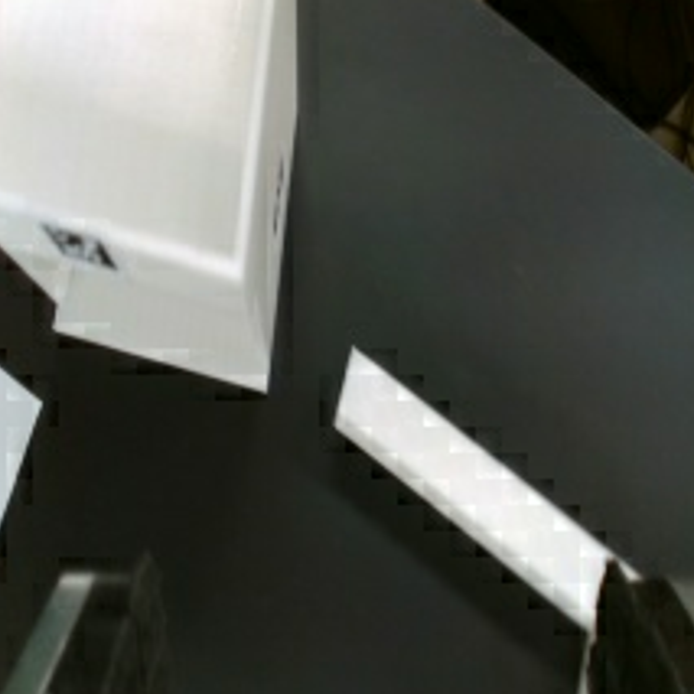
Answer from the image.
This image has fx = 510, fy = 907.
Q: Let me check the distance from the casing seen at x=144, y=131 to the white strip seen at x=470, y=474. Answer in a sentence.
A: Taking depth into account, the casing seen at x=144, y=131 and the white strip seen at x=470, y=474 are 16.7 centimeters apart.
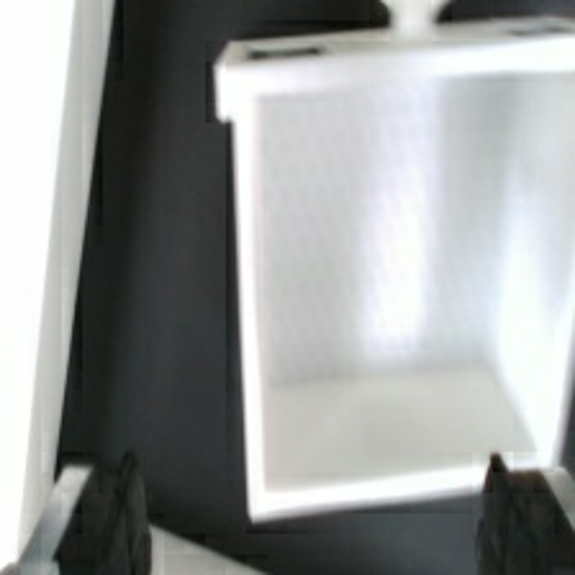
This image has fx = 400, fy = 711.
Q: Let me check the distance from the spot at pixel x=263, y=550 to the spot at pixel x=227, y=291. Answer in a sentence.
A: Taking depth into account, the spot at pixel x=263, y=550 and the spot at pixel x=227, y=291 are 7.1 centimeters apart.
